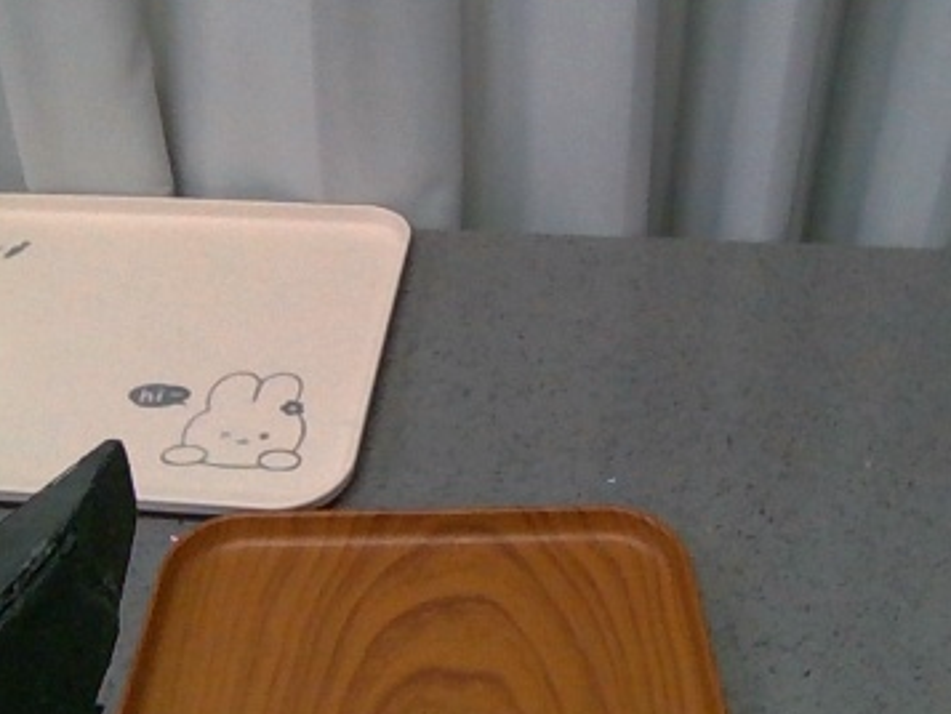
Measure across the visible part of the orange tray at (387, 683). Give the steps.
Actual span ~ 22.0 cm
Opposite edges: (129, 682), (717, 682)
Apparent span = 717 - 129 = 588 px
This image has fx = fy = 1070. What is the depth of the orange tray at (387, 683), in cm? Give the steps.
Depth = focal length * actual span / apparent span = 1070 * 22.0 / 588 = 40.0 cm
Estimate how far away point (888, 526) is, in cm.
46.7
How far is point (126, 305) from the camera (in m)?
0.62
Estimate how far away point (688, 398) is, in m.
0.55
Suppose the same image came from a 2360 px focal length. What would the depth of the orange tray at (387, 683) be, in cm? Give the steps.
Depth = focal length * actual span / apparent span = 2360 * 22.0 / 588 = 88.3 cm
